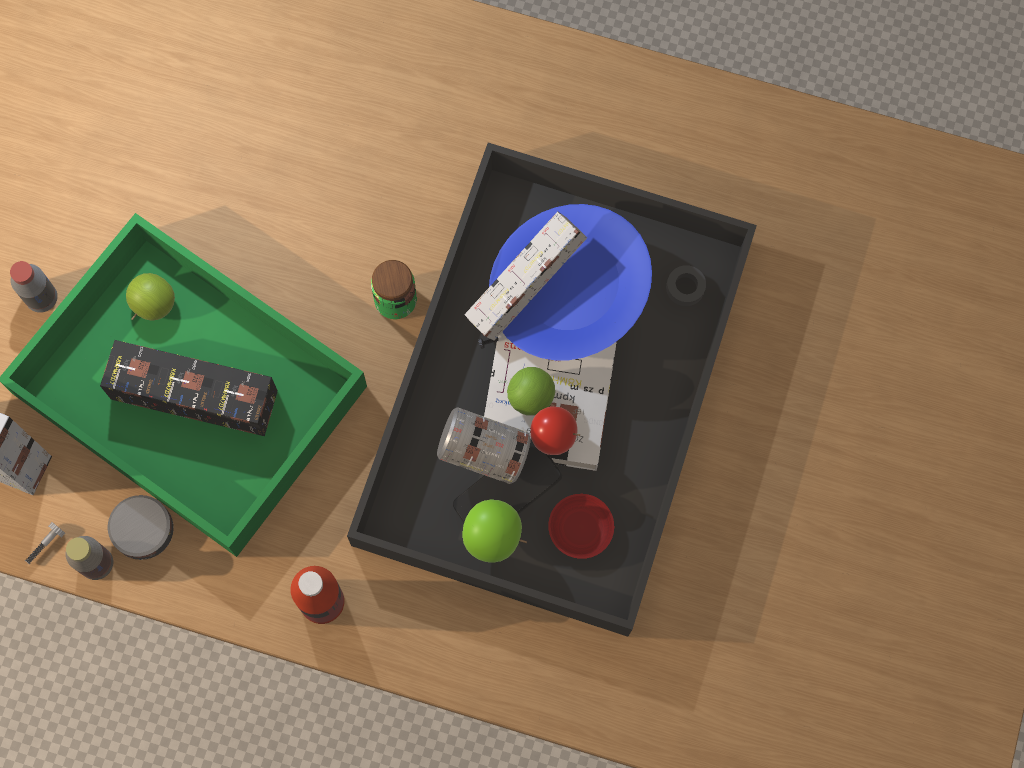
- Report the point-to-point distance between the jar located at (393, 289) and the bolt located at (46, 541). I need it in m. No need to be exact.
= 0.6
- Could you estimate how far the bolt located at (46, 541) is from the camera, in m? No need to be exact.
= 2.4
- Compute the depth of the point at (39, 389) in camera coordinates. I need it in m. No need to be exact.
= 2.4
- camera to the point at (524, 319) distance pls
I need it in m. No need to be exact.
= 2.4
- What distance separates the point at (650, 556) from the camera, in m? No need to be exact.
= 2.3
